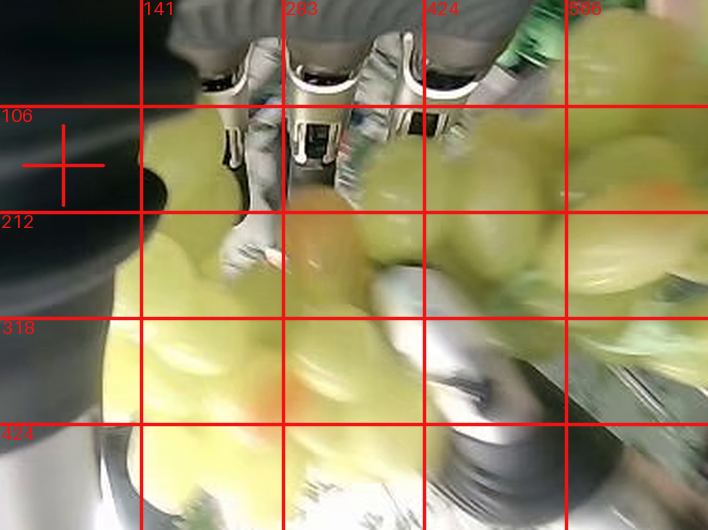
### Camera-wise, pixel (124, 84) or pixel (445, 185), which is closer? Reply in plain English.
Pixel (124, 84) is nearer.

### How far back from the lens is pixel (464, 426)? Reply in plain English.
Roughly 17.3 centimeters from the viewpoint.

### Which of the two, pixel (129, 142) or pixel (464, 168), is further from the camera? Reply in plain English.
Probably pixel (464, 168).

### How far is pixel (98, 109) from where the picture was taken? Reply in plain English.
Pixel (98, 109) sits about 6.1 centimeters away.

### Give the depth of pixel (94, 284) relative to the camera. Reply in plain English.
Its depth is about 7.4 centimeters.

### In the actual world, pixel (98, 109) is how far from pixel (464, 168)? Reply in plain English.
Looks like 11.0 centimeters.

